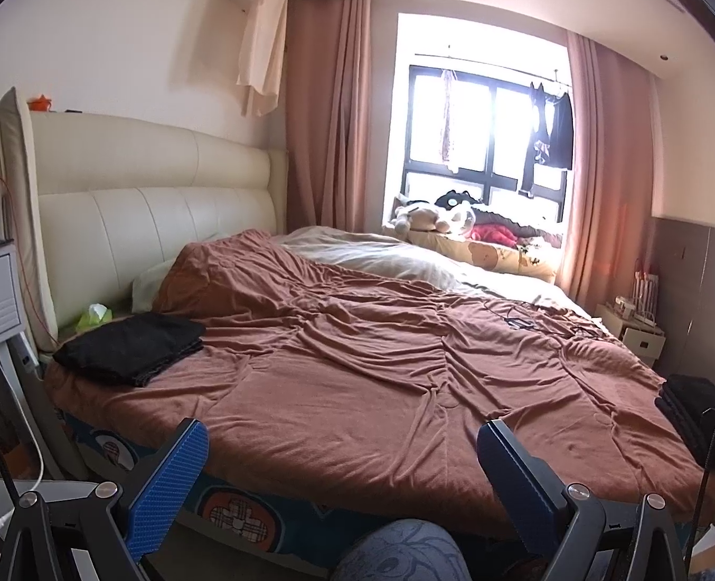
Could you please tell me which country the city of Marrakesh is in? Morocco
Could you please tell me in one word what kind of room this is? Bedroom
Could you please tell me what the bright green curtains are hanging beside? The curtains beside the window are actually a dusty pink, not bright green.
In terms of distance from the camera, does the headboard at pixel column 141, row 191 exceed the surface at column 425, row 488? yes
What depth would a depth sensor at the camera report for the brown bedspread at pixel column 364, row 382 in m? 0.63m
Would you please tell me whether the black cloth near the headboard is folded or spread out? The black cloth near the headboard is folded.
